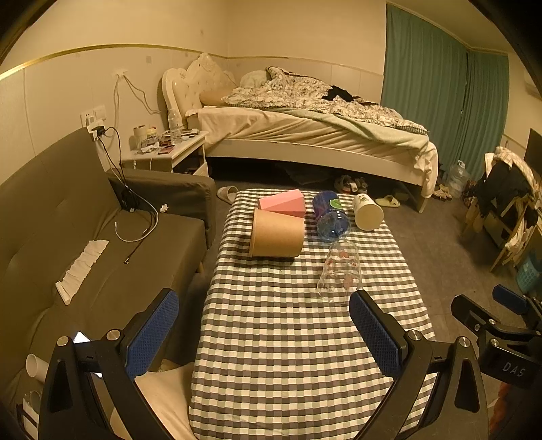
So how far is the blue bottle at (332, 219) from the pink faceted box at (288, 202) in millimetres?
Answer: 100
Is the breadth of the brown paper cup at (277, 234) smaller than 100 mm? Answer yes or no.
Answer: yes
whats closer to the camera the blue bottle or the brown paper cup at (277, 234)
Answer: brown paper cup
